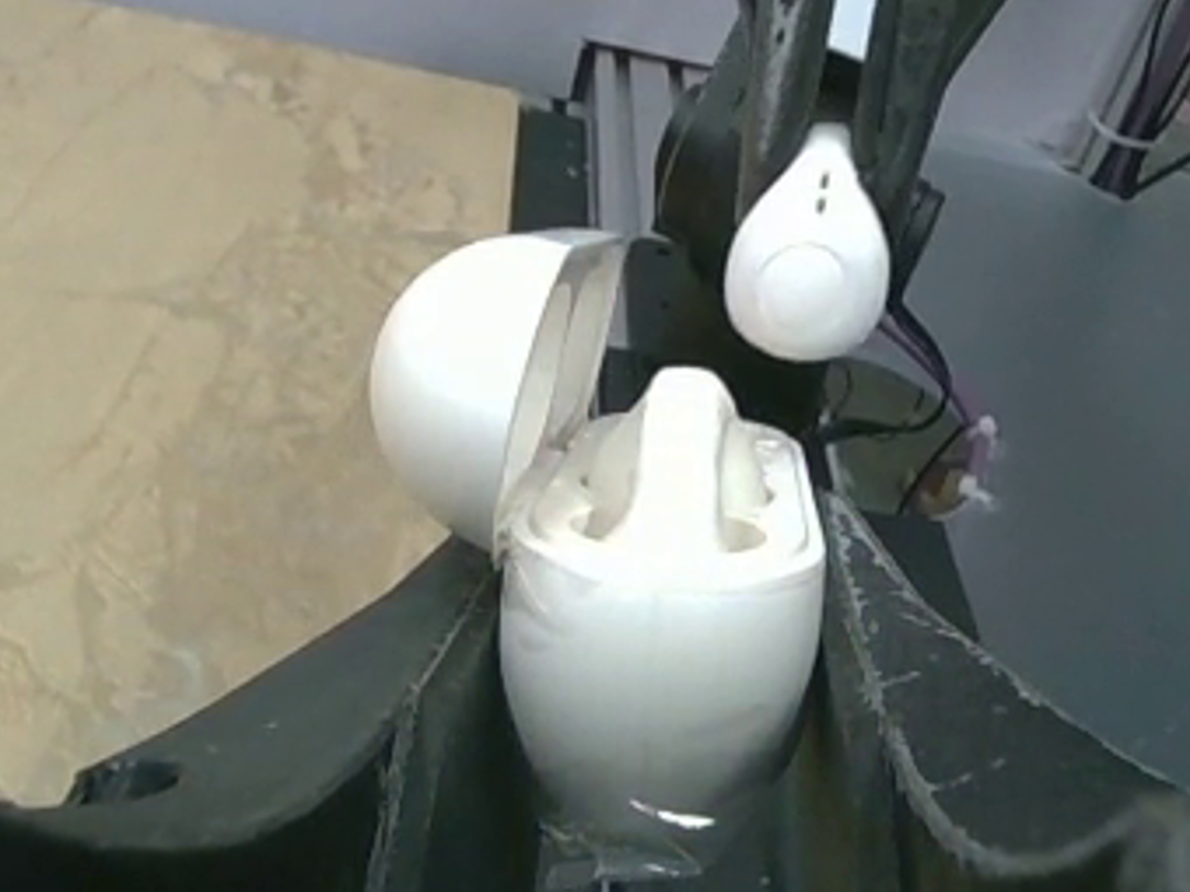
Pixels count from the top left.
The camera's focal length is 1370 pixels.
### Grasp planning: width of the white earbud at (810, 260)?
0.015 m.

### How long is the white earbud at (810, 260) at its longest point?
0.022 m.

